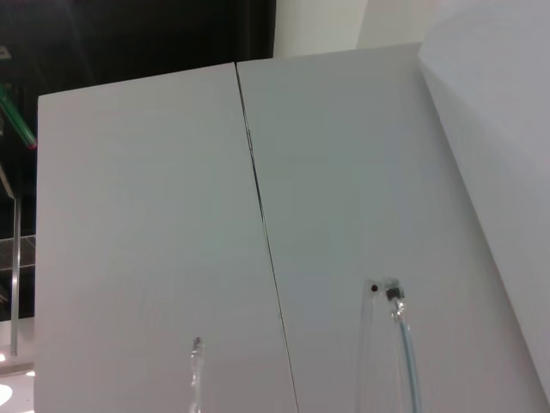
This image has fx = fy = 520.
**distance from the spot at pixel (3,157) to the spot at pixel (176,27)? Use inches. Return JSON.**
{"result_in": 89.5}

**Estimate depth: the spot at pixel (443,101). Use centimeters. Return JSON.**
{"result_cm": 89.7}

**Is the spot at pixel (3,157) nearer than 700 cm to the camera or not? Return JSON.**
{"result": true}

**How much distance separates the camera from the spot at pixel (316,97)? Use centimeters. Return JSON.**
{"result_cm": 95.0}

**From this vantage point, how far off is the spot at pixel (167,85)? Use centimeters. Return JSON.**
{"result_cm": 95.3}

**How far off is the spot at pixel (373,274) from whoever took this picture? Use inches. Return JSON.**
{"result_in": 33.1}

